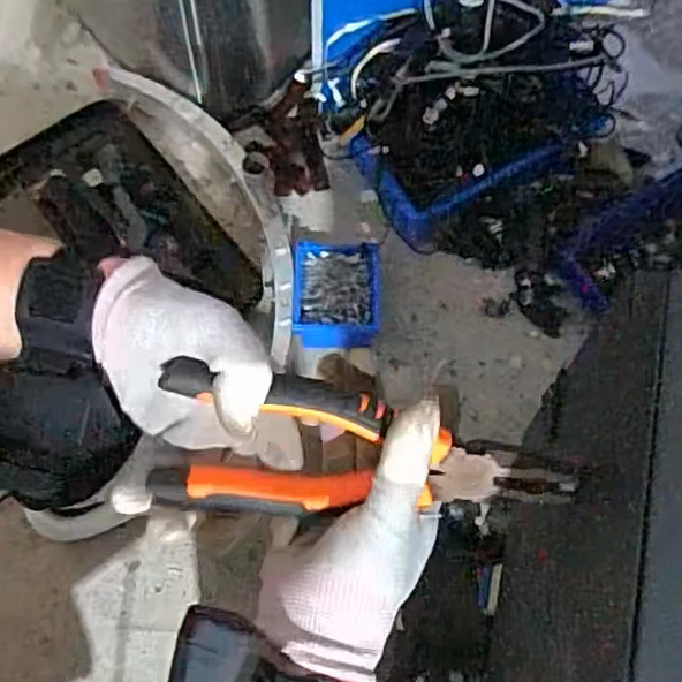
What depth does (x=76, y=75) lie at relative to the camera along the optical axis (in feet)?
3.702

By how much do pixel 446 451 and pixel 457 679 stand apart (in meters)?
0.381

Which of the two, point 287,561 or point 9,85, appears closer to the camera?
point 287,561

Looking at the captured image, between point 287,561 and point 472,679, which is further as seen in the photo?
point 472,679

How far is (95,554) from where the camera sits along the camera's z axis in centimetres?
83.3

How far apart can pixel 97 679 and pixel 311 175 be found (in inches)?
27.07

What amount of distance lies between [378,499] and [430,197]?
697mm

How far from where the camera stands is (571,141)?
922 millimetres

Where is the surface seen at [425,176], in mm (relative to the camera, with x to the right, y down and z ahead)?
(105, -196, 953)

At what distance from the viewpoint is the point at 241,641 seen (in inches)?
11.24

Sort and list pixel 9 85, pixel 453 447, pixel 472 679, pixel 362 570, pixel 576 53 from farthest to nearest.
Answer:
1. pixel 9 85
2. pixel 576 53
3. pixel 472 679
4. pixel 453 447
5. pixel 362 570

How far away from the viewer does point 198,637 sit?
285 mm

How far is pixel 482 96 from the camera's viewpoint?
0.910m

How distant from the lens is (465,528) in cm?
63.6

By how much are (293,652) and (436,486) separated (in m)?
0.102

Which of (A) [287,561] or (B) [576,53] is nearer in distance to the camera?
(A) [287,561]

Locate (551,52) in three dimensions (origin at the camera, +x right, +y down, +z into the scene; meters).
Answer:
(0.240, -0.321, 0.901)

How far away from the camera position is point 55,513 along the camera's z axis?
753 millimetres

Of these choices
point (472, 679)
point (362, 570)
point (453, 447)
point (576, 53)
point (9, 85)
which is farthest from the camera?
point (9, 85)

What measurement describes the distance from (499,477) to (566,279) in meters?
0.647

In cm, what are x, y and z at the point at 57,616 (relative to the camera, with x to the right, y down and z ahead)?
(-33.2, 32.4, 80.9)

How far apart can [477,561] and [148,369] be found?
0.398 meters

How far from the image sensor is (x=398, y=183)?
3.158ft
